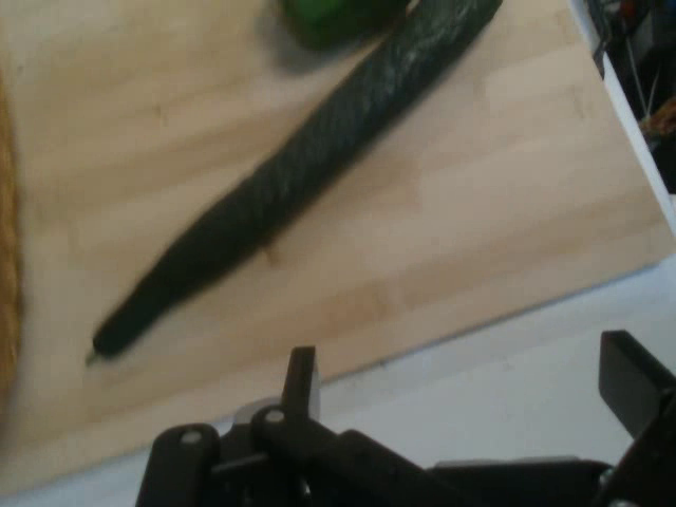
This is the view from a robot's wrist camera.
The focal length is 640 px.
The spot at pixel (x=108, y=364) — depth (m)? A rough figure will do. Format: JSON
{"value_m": 0.37}

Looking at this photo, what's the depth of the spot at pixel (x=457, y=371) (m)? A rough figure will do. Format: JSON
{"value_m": 0.36}

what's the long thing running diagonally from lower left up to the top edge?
It's a long dark green cucumber.

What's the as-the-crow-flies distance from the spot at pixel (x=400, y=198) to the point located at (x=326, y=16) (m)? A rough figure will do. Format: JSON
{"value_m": 0.11}

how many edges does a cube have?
A cube has 12 edges.

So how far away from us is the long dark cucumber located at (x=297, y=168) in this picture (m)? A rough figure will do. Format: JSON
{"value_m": 0.36}

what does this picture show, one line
A wrist camera view of a long dark cucumber on a light wooden board, with black gripper fingers at the bottom of the frame.

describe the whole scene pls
A long dark green cucumber lies diagonally on a light wooden board, with a rounded green object partly cut off at the top edge. The board sits on a white surface, and a woven-looking brown edge shows at the far left. Black gripper fingers are visible along the bottom, and there's some dark clutter in the top right corner.

